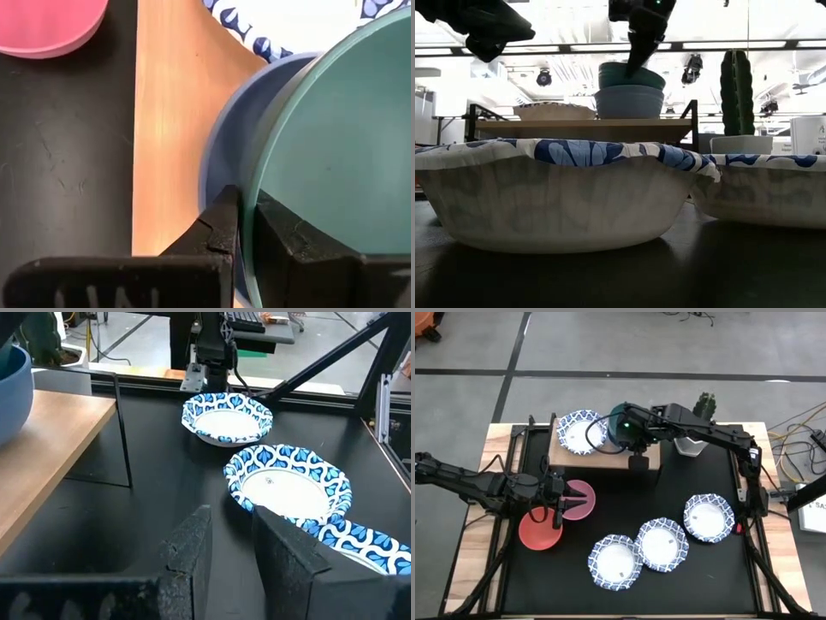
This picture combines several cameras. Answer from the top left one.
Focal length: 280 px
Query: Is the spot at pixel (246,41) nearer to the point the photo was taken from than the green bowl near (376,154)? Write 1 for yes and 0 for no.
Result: 0
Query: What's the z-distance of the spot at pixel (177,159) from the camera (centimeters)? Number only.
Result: 18.9
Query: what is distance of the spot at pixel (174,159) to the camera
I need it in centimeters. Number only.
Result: 18.8
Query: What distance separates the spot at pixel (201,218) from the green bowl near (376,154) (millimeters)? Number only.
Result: 101
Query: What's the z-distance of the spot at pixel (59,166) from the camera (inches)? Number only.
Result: 12.1
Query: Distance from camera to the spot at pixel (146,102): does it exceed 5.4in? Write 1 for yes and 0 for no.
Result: 1
